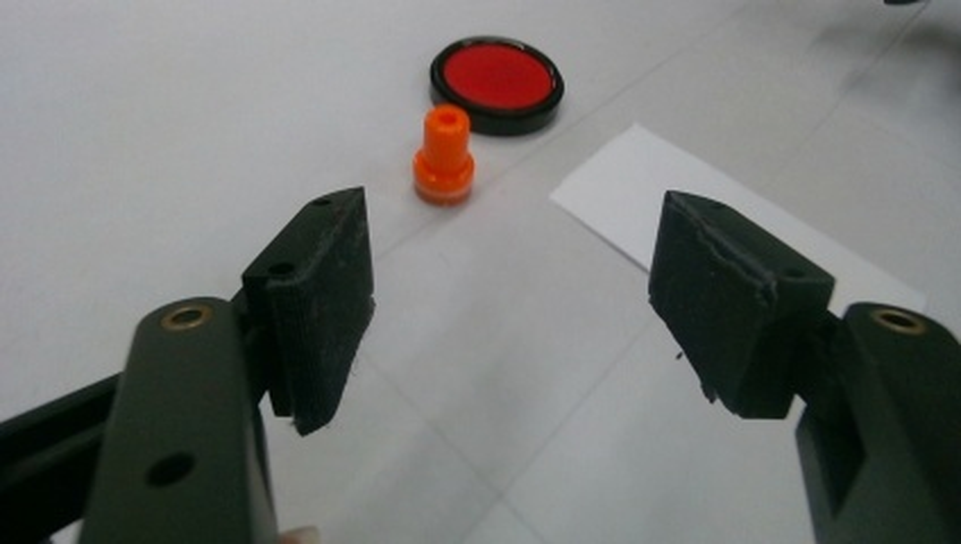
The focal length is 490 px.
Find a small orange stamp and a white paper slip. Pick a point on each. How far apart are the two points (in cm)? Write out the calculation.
Small orange stamp: pixel (443, 157), depth ≈ 19.2 cm
White paper slip: pixel (638, 180), depth ≈ 23.1 cm
Gap in the image plane ≈ 8.9 cm
Depth gap = 23.1 - 19.2 = 3.9 cm
Distance = √(gap in the image plane² + depth gap²) = √(8.9² + 3.9²) = 9.7 cm
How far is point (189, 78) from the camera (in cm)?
23.6
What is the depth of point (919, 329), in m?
0.069
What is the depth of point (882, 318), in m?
0.072
